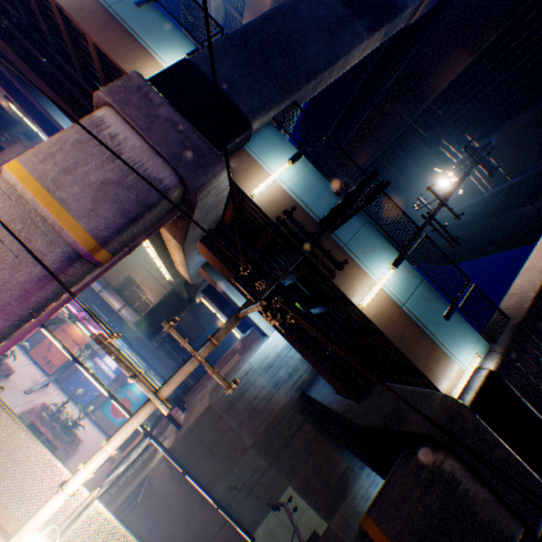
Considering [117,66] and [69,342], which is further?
[69,342]

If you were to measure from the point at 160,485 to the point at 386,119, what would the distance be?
85.9 feet

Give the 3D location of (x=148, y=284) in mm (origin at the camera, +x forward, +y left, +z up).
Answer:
(47695, 20049, -2093)

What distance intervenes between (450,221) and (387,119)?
29.7 feet

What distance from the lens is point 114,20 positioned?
9.54 meters

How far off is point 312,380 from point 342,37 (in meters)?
16.7

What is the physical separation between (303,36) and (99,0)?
7009mm

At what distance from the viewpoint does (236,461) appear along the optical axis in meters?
15.9

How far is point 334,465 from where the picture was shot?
55.6ft

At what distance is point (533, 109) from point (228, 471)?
2461 centimetres

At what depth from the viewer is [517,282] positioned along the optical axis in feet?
38.1

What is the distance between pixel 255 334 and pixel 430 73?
20.2m

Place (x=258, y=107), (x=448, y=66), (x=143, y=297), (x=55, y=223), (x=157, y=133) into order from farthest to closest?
(x=143, y=297) → (x=448, y=66) → (x=258, y=107) → (x=157, y=133) → (x=55, y=223)

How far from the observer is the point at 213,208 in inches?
401

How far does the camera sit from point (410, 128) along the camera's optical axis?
70.4 feet

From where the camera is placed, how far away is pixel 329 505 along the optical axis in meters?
16.5

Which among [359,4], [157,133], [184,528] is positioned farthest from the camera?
[184,528]

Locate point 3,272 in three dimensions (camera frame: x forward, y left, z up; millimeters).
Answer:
(6897, 6342, -23)

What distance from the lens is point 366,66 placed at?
17768mm

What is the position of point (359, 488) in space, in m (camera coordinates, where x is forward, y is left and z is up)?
(16.99, -5.02, -12.37)

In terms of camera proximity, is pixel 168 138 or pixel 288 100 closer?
pixel 168 138

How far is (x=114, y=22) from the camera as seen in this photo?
31.2ft

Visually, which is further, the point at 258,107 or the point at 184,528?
the point at 184,528
